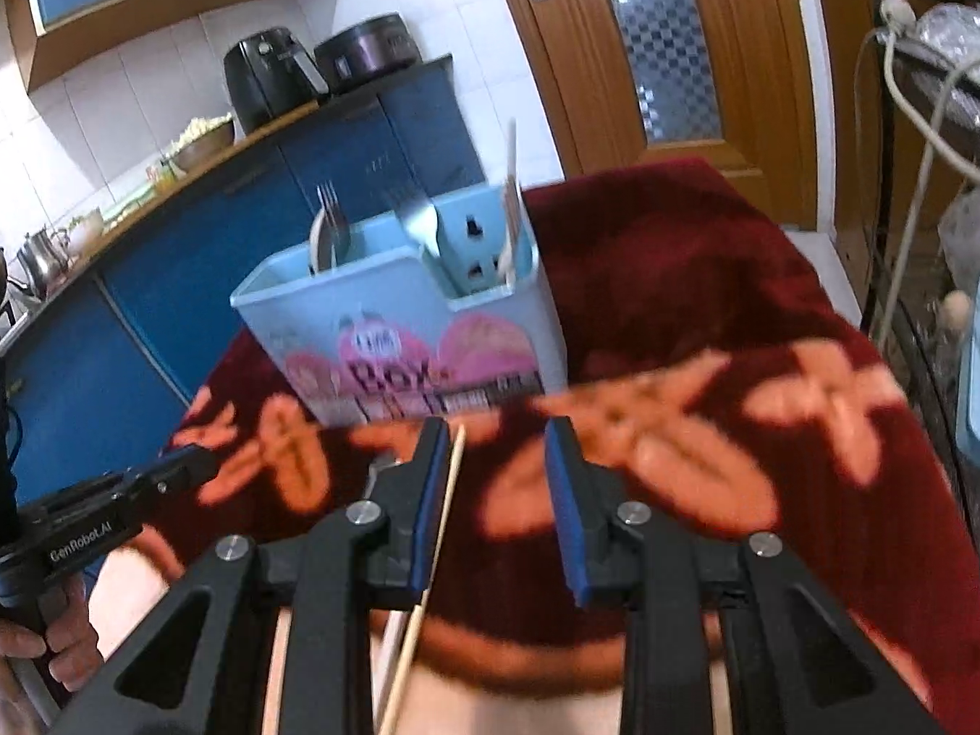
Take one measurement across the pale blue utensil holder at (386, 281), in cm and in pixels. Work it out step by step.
Physical size ≈ 11.3 cm
Opposite edges: (368, 220), (418, 393)
Size in the image = √((418 - 368)² + (393 - 220)²) = 180 px
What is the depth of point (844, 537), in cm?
12.2
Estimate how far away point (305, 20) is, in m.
1.331
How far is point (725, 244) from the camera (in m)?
0.290
